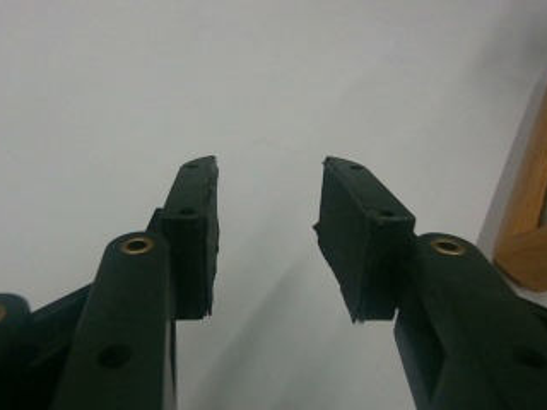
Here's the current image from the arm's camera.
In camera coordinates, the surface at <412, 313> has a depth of 7.5 centimetres.
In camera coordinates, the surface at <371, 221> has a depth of 8.0 centimetres.
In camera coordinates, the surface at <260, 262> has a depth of 15.1 centimetres.
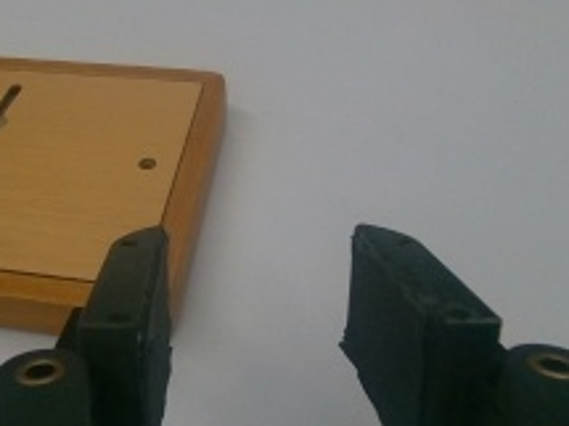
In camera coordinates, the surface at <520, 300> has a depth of 20.3 centimetres.
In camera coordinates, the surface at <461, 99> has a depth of 27.6 centimetres.
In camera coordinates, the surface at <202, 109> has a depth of 22.3 centimetres.
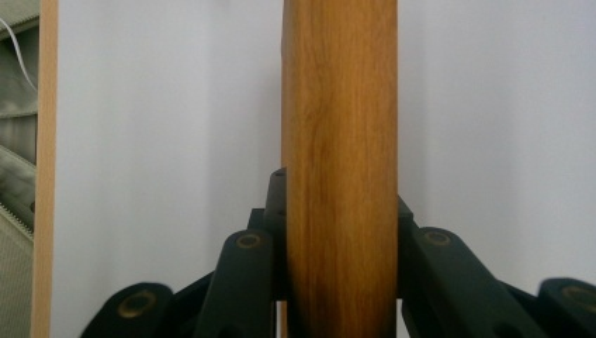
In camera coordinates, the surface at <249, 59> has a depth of 19.9 centimetres.
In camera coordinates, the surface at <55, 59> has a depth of 21.8 centimetres.
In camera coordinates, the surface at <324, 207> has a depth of 6.5 centimetres.
